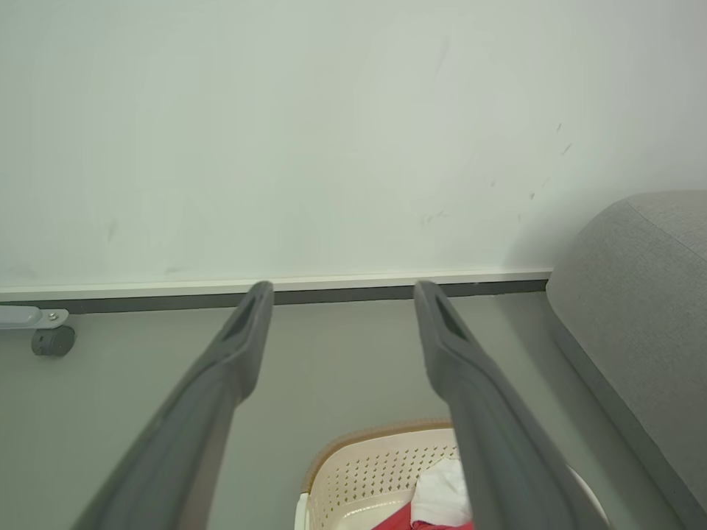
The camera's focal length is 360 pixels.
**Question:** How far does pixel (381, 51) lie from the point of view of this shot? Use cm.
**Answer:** 51.7cm.

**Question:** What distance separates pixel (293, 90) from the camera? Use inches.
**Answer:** 20.9in.

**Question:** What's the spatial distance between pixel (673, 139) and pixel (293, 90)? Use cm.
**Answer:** 70.6cm.

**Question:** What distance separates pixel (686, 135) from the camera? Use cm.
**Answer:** 66.8cm.

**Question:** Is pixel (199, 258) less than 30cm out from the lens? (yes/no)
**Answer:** No.

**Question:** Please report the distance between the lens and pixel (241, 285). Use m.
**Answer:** 0.720m.

